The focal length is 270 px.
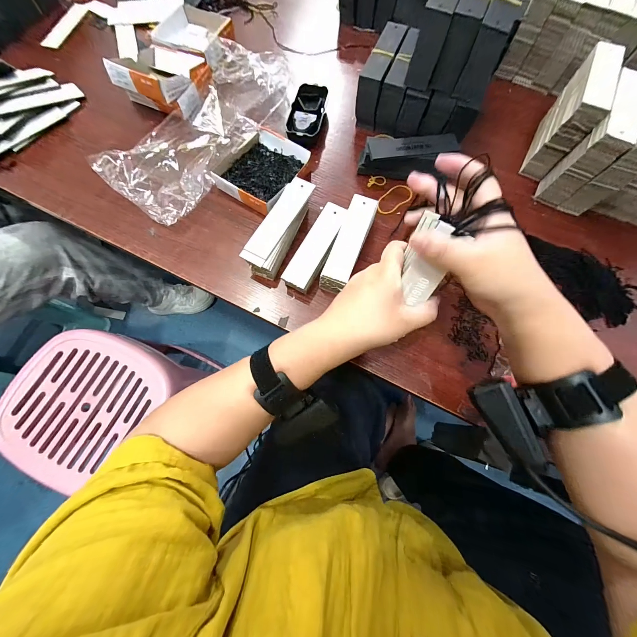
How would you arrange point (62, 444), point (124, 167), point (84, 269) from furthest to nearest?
point (84, 269) → point (62, 444) → point (124, 167)

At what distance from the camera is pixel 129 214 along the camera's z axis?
1.274 feet

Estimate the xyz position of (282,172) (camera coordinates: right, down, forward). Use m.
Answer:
(-0.053, -0.216, 0.405)

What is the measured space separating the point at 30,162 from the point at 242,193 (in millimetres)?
357

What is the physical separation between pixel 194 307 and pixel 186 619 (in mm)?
1070

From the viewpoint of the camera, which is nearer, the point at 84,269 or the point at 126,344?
the point at 126,344

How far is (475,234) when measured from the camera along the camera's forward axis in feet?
0.734

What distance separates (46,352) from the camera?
1.944ft

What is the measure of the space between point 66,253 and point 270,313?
0.655 meters

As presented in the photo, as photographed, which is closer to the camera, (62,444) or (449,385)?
(449,385)

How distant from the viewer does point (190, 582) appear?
0.161 meters

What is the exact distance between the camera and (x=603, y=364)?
19.9 cm

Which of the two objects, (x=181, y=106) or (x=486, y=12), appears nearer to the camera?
(x=486, y=12)

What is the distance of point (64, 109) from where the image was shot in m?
0.453

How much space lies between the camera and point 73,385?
0.576 m

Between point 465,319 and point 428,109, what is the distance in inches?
12.00

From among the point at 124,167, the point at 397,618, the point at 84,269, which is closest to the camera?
the point at 397,618

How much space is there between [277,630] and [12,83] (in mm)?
756

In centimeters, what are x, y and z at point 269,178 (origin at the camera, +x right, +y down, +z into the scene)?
(-7.3, -20.7, 40.4)

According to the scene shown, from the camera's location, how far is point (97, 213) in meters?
0.393

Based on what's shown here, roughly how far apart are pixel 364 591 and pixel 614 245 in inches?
20.61

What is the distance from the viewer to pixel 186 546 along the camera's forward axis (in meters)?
0.173

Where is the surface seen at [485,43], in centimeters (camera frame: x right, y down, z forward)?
(19.2, -31.6, 31.4)
